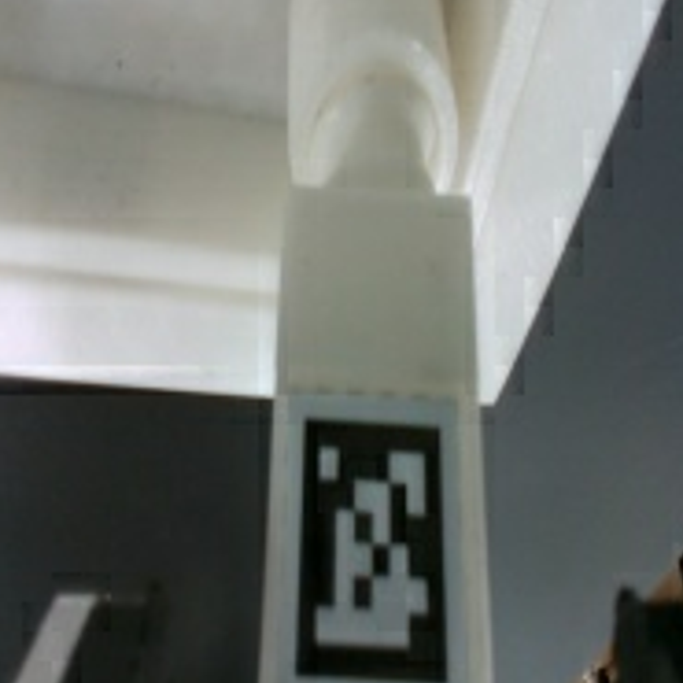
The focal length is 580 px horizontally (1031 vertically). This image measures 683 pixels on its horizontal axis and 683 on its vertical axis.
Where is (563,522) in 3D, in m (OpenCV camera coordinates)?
(0.097, 0.045, 0.254)

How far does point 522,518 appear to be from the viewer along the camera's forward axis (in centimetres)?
25.0

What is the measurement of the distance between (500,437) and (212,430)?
106mm

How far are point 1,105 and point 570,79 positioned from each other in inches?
4.59

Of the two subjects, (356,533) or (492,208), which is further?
(492,208)

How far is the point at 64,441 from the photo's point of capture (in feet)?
0.666

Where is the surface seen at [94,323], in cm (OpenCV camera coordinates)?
(-5.5, -0.2, 13.0)

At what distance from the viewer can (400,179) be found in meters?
0.098

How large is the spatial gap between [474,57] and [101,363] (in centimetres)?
9.1

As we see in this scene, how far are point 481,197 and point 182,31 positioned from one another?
0.067 metres

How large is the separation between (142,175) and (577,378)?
15.1 cm

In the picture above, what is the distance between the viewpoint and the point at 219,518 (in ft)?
0.770

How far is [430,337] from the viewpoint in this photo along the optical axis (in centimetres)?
8.8

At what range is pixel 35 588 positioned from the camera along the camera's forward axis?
0.252 m

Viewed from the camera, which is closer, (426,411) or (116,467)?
(426,411)

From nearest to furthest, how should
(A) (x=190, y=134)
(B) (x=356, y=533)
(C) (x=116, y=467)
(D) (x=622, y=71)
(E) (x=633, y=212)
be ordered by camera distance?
1. (B) (x=356, y=533)
2. (D) (x=622, y=71)
3. (A) (x=190, y=134)
4. (E) (x=633, y=212)
5. (C) (x=116, y=467)

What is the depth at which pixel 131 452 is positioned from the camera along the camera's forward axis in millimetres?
209

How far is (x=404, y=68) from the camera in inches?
4.03

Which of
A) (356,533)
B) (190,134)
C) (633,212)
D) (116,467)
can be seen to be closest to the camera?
(356,533)

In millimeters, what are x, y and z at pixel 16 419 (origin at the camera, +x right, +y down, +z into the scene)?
(-107, 14, 195)

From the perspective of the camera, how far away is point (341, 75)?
103 millimetres

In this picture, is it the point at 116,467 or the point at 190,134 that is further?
the point at 116,467

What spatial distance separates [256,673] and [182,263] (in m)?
0.220
